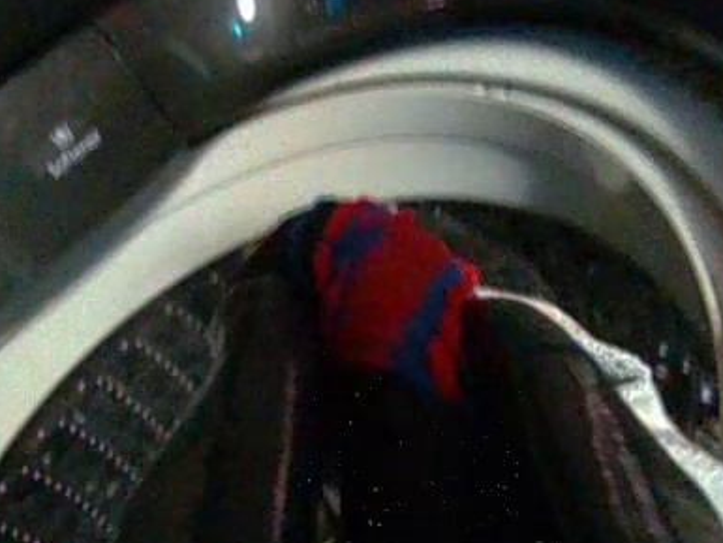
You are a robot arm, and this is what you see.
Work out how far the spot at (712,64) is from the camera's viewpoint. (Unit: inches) 11.3 inches
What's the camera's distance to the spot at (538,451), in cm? 6.9 centimeters
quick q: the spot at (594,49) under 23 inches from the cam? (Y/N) Y
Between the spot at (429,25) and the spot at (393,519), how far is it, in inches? 13.3 inches
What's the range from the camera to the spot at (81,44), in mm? 367 millimeters
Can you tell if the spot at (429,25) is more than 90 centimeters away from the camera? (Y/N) N
